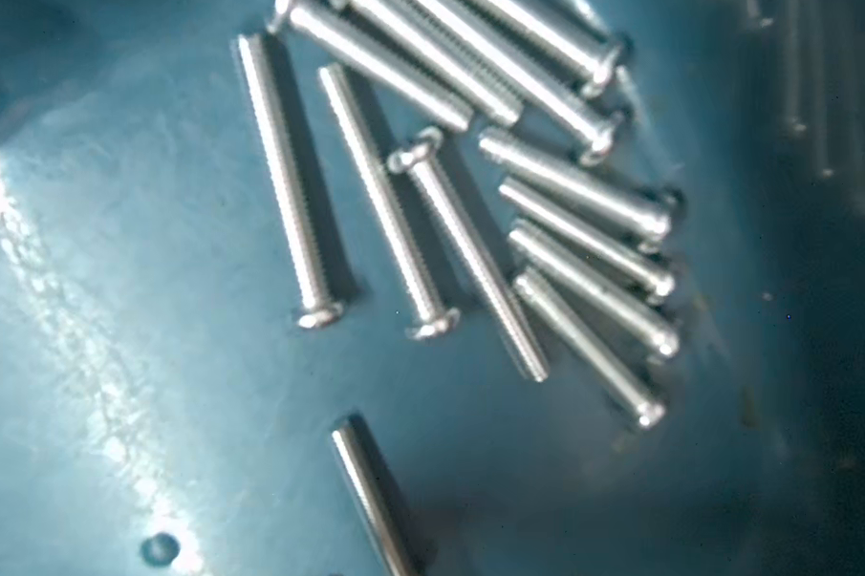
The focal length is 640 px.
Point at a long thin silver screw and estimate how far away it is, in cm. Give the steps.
Location: (413, 161)
Edges: (410, 143), (537, 339)
Size in pixels = √((537 − 410)² + (339 − 143)²) = 234 px
Actual size ≈ 3.8 cm
Depth = focal length × actual size / size in pixels = 640 × 3.8 / 234 = 10.4 cm
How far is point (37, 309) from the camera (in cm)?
10.2
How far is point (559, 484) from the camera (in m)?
0.117
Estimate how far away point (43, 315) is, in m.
0.102
